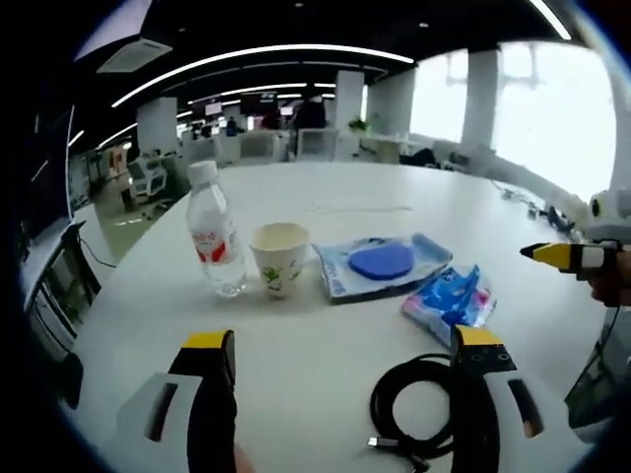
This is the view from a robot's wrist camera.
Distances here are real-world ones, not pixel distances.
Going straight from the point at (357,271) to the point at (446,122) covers 3.72 m.
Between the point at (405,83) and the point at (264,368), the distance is 5.40 m.
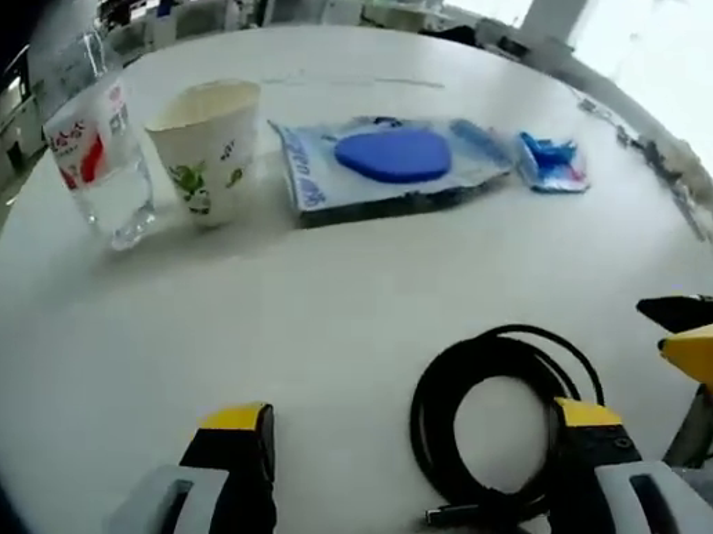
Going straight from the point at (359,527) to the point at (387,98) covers 0.41 m.
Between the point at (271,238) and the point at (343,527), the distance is 0.17 m.
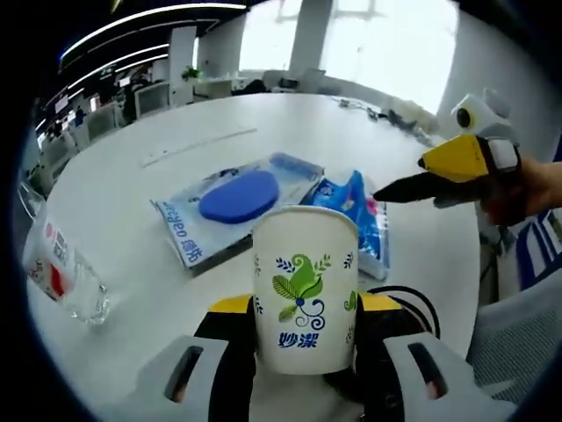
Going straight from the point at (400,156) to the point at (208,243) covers 0.52 m.
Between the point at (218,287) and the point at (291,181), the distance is 0.17 m.
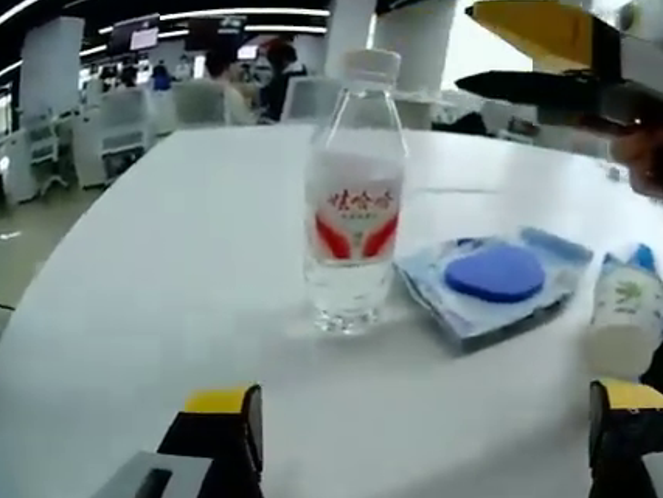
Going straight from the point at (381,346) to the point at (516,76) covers 0.21 m.
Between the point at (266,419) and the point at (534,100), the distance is 0.26 m.
